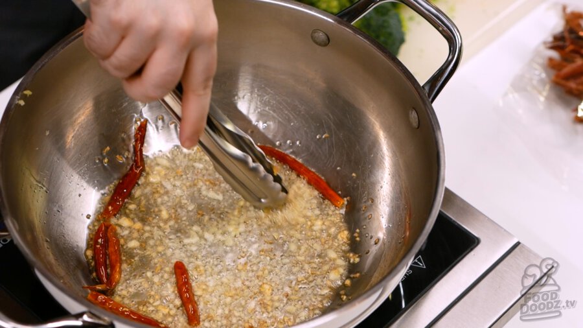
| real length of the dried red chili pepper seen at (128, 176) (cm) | 8 |
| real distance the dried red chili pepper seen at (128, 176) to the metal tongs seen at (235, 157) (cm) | 11 |
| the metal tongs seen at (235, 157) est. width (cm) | 3 |
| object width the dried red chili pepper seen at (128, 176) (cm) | 1 |
